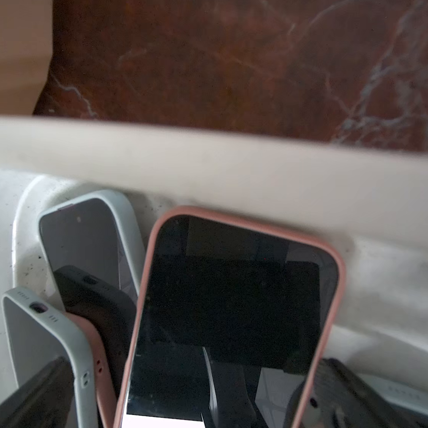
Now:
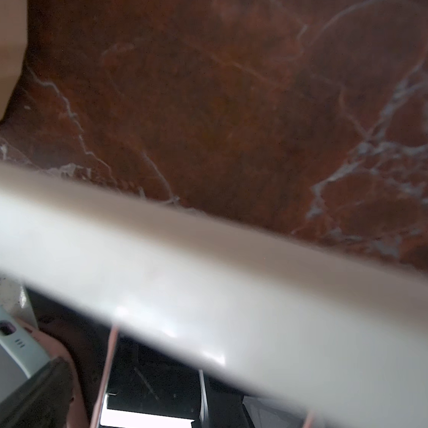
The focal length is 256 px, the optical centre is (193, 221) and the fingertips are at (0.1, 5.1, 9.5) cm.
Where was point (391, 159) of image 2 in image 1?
[372, 131]
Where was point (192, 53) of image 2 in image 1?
[198, 53]
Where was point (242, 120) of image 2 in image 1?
[243, 108]
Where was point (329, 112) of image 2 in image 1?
[318, 95]
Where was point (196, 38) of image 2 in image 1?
[201, 40]
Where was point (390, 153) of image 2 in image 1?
[371, 126]
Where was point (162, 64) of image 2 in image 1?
[172, 64]
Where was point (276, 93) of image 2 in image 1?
[271, 82]
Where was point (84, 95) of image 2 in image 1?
[103, 95]
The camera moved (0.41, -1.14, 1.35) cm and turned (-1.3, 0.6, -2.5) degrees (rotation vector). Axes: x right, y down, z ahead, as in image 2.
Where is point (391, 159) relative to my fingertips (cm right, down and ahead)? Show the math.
Same point in image 1: (372, 131)
Lens distortion: small, but non-square pixels can throw off triangulation
Depth by eye ≈ 7.5 cm
Right of the camera = (x - centre x) * depth / focal length = (391 - 193) * 7.5 / 256 = 5.8 cm
Down from the camera = (y - centre y) * depth / focal length = (159 - 221) * 7.5 / 256 = -1.8 cm
Offset = (right, down, depth) - fingertips = (5.8, -1.8, 7.5) - (0.1, 5.1, 9.5) = (5.7, -6.9, -2.0) cm
Between the fingers? no
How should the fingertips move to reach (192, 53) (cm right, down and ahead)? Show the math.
Same point in image 1: (198, 53)
Lens distortion: small
Corrected for the turn = (198, 53) rotated by (1.3, -0.6, 2.5) degrees = (203, 45)
Shift in x = 203 - 192 = 11 px
Pixels from centre = 203 - 193 = 10 px
Depth = (focal length * move right - pixels from centre * move ahead) / shift = (256 * 0.41 - 10 * 1.35) / 11 = (104.96 - 13.5) / 11 = 91.46 / 11 = 8.3 cm
Right of the camera ≈ 0.0 cm
Down from the camera ≈ -5.1 cm
Offset = (right, down, depth) - fingertips = (0.0, -5.1, 8.3) - (0.1, 5.1, 9.5) = (-0.1, -10.2, -1.2) cm
Between the fingers? no
